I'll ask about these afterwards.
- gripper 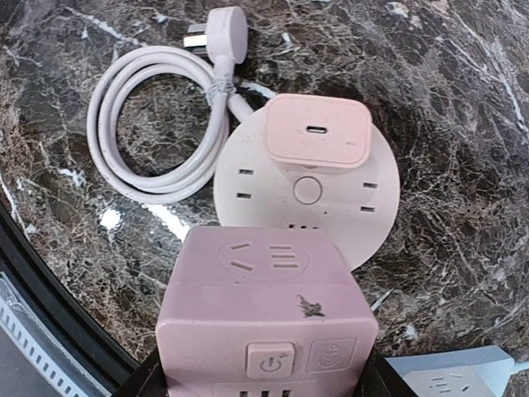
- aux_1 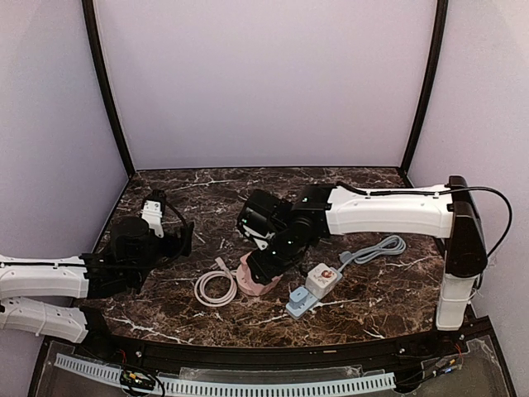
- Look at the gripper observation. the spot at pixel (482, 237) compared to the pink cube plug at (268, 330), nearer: the pink cube plug at (268, 330)
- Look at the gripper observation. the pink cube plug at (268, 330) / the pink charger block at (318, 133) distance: 2.9 in
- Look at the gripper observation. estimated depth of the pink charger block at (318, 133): 4.5 in
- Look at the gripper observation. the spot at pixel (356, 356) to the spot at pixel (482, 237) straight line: 6.4 in
